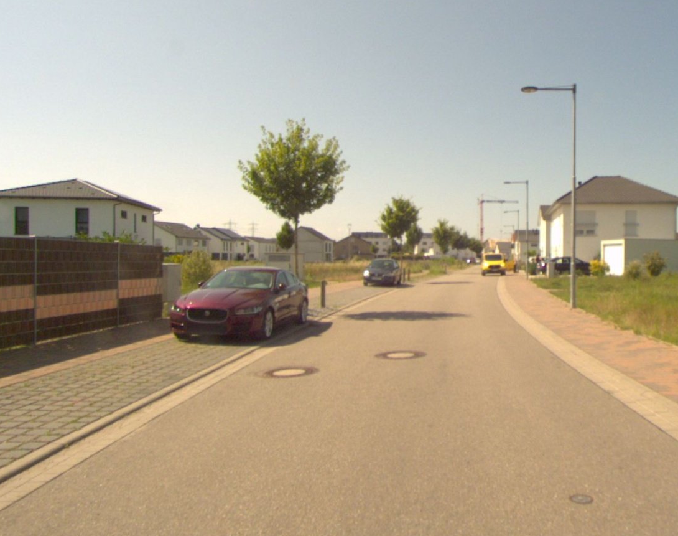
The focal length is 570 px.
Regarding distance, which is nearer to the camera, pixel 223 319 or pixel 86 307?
pixel 223 319

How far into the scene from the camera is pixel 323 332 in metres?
13.9

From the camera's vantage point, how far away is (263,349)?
37.4 feet

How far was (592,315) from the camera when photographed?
14.0 m

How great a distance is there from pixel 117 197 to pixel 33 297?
40.9 meters

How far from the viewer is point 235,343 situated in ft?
39.9

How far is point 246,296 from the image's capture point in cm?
1203

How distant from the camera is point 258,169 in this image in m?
17.7

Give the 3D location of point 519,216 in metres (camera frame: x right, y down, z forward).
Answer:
(19.11, -5.37, 56.23)

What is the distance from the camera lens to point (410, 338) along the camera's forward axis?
470 inches

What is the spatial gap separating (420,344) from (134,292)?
6918 millimetres

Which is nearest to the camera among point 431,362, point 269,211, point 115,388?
point 115,388

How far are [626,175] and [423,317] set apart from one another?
38.6 meters

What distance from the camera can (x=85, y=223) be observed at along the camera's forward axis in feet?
166

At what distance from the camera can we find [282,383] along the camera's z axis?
8.34m

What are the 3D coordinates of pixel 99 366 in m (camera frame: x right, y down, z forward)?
(-3.51, 1.52, 9.65)

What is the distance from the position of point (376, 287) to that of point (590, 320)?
17373mm

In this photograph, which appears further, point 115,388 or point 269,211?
point 269,211

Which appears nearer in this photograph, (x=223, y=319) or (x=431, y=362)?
(x=431, y=362)

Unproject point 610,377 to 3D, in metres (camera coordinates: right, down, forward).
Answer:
(3.68, 1.47, 7.06)

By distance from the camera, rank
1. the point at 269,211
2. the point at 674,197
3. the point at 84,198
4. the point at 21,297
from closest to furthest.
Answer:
the point at 21,297 < the point at 269,211 < the point at 674,197 < the point at 84,198

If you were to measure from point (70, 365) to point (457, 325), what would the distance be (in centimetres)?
810

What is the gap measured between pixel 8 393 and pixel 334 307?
1259 centimetres
